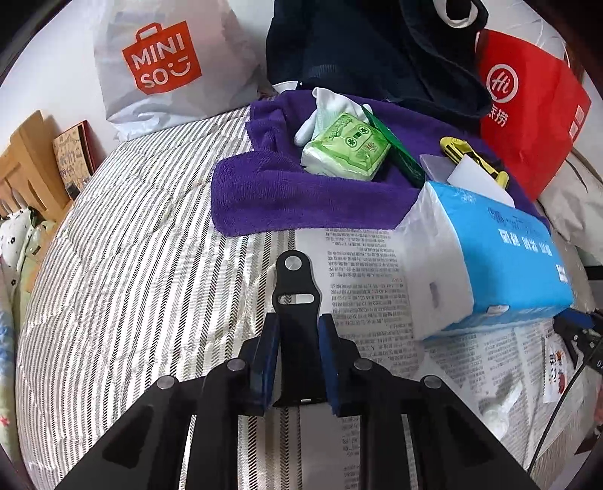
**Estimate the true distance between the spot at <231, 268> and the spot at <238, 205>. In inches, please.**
Approximately 1.7 inches

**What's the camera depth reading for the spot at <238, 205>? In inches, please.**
Approximately 5.9 inches

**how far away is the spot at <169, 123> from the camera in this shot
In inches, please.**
Approximately 9.8 inches

